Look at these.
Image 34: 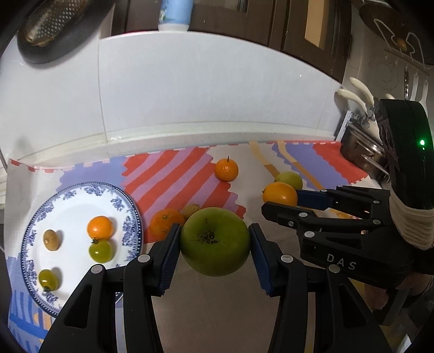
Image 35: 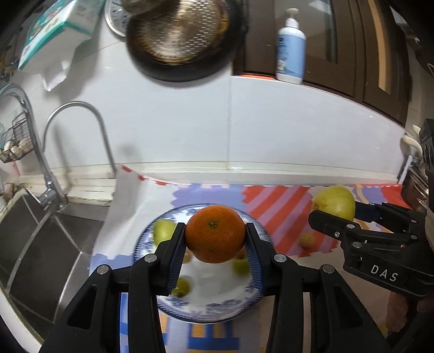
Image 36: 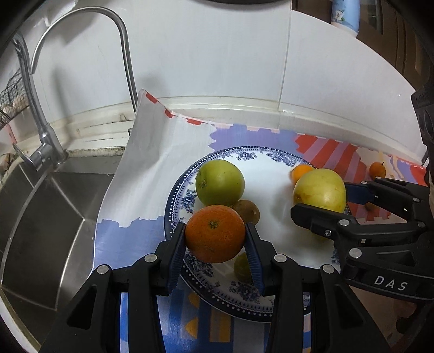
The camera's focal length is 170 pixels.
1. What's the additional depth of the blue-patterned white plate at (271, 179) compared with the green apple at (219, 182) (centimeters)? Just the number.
5.8
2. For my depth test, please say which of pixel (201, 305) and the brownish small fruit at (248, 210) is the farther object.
brownish small fruit at (248, 210)
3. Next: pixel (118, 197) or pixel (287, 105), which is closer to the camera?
pixel (118, 197)
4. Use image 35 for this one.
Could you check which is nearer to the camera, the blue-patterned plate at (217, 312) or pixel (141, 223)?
blue-patterned plate at (217, 312)
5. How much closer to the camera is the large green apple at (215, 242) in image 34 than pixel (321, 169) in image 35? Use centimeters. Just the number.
27.5
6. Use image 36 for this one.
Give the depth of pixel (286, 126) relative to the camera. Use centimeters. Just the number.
28.0
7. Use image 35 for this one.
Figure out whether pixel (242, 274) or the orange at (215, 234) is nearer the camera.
orange at (215, 234)
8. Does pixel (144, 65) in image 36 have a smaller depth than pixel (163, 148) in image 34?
yes
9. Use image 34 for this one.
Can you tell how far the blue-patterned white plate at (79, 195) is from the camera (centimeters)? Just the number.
20.4
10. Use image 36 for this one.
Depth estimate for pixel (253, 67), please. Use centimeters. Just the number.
22.1
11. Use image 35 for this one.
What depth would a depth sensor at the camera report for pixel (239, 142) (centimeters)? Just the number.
34.4
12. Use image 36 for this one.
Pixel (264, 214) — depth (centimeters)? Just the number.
17.2
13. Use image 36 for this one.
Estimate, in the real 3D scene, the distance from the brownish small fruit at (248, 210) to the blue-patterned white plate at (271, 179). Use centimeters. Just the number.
7.8
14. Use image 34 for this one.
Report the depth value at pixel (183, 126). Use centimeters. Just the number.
32.0
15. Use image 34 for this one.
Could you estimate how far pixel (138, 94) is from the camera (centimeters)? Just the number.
24.3
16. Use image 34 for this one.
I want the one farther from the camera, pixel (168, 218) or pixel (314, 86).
pixel (314, 86)
